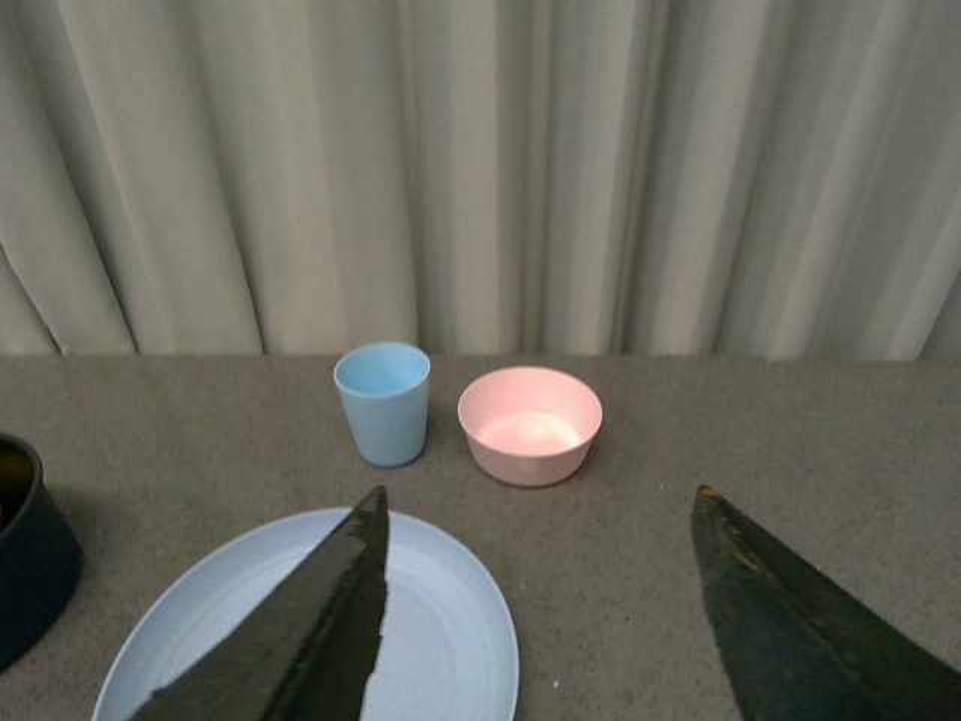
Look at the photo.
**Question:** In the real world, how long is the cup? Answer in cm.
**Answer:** 11

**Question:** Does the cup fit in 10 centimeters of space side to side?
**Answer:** yes

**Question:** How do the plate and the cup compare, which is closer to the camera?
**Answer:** plate

